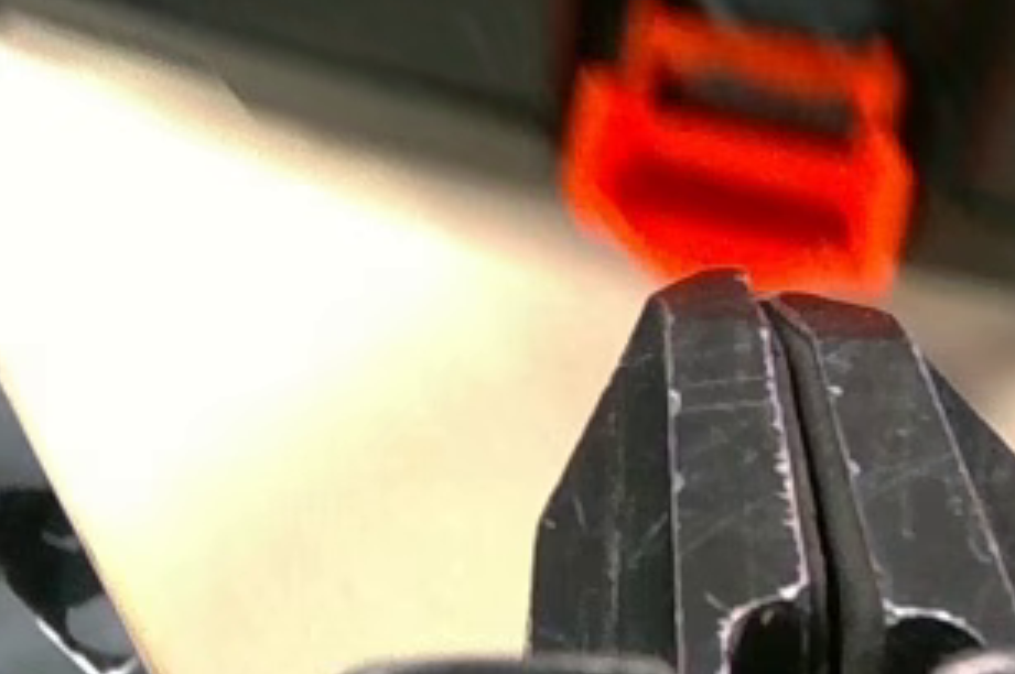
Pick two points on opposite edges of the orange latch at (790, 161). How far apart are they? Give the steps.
Real span ~ 2.9 cm
Endpoints: (574, 118), (914, 187)
Span in the image = sqrt((914 - 574)**2 + (187 - 118)**2) = 347 px
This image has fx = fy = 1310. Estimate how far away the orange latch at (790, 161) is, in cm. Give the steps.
Depth = focal length * real span / span in the image = 1310 * 2.9 / 347 = 10.9 cm
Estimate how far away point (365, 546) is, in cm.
14.0
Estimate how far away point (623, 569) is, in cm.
6.7
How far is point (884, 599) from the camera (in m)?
0.063
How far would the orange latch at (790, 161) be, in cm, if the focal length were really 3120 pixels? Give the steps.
Depth = focal length * real span / span in the image = 3120 * 2.9 / 347 = 26.1 cm
